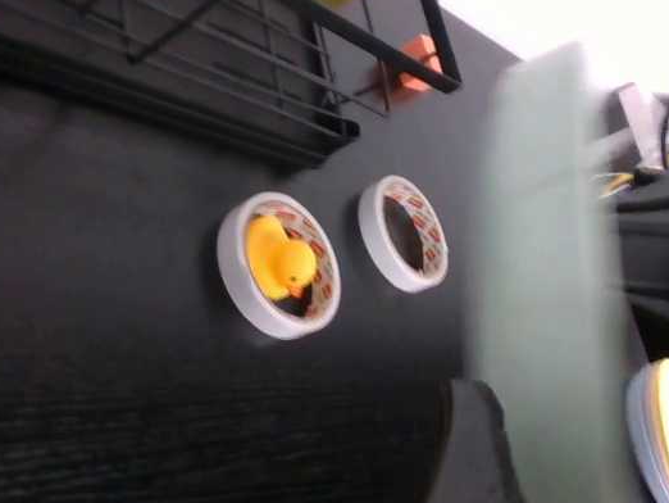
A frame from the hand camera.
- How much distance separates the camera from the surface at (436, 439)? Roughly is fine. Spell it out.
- Fifty-eight centimetres
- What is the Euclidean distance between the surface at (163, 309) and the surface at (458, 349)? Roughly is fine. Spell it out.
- Thirty centimetres
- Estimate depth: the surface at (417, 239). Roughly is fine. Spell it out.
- Sixty-seven centimetres
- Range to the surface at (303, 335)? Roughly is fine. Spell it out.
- Fifty-one centimetres
